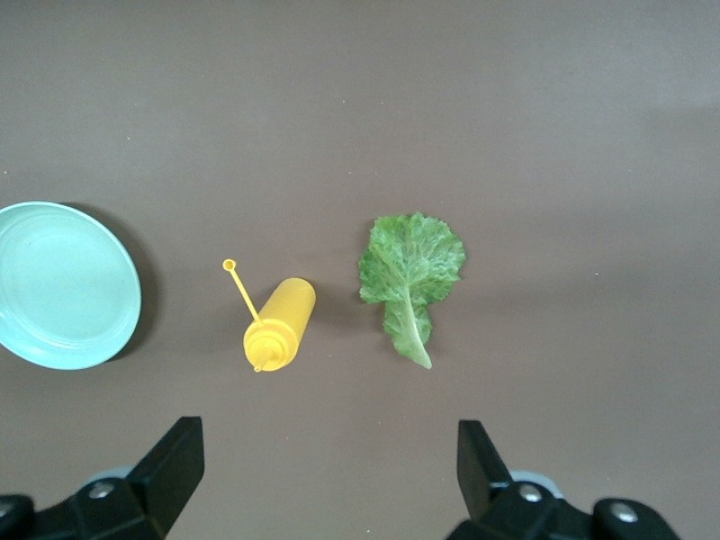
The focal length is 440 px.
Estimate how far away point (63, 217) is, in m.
0.48
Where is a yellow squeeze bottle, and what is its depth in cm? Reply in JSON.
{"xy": [273, 336], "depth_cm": 36.3}
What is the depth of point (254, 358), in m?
0.36
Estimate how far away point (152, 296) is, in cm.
51.6
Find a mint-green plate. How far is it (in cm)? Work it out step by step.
Location: (69, 275)
Edge pixels: (70, 208), (70, 369)
Size in the image = 369 - 208 = 161 px
Real size: about 19.3 cm
Depth = focal length * real size / size in the image = 440 * 19.3 / 161 = 52.7 cm
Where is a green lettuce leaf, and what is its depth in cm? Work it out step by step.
Location: (413, 258)
Edge pixels: (388, 333), (427, 217)
Size in the image = sqrt((427 - 388)^2 + (333 - 217)^2) = 122 px
Real size: about 13.8 cm
Depth = focal length * real size / size in the image = 440 * 13.8 / 122 = 49.8 cm
